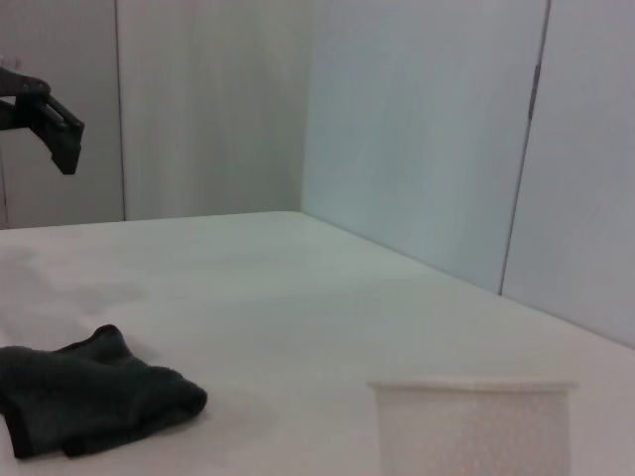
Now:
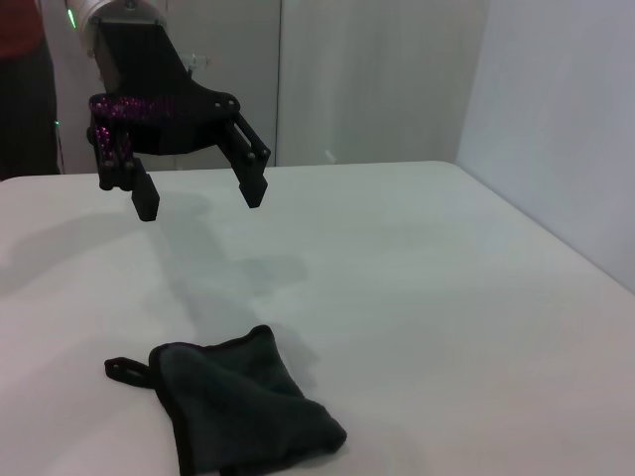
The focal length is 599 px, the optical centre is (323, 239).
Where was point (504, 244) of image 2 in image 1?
[348, 258]
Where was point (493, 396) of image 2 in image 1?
[352, 358]
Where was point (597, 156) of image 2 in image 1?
[413, 168]
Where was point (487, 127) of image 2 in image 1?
[319, 170]
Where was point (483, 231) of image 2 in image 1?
[328, 252]
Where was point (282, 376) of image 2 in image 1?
[131, 361]
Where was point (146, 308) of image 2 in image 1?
out of view
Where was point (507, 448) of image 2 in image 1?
[369, 392]
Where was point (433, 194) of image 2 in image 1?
[278, 231]
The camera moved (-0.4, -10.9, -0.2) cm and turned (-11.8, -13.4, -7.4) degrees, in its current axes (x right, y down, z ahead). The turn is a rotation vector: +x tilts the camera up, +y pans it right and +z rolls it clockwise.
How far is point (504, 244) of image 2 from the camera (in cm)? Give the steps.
In image 1: (348, 258)
Lens distortion: small
Corrected for the turn = (348, 258) rotated by (11.8, 13.4, 7.4) degrees = (499, 144)
Shift in y = 144 − 244 = -100 px
Pixels from centre = 144 − 239 = -95 px
Depth = (focal length × move down − pixels from centre × move ahead) ÷ shift = (599 × (-10.9) − (-95) × (-0.2)) ÷ (-100) = (-6529.1 − 19) ÷ (-100) = -6548.1 ÷ (-100) = 65.5 cm
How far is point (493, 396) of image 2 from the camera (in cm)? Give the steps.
In image 1: (352, 358)
Lens distortion: small
Corrected for the turn = (352, 358) rotated by (11.8, 13.4, 7.4) degrees = (487, 247)
Shift in y = 247 − 396 = -149 px
Pixels from centre = 247 − 239 = 8 px
Depth = (focal length × move down − pixels from centre × move ahead) ÷ shift = (599 × (-10.9) − 8 × (-0.2)) ÷ (-149) = (-6529.1 − (-1.6)) ÷ (-149) = -6527.5 ÷ (-149) = 43.8 cm
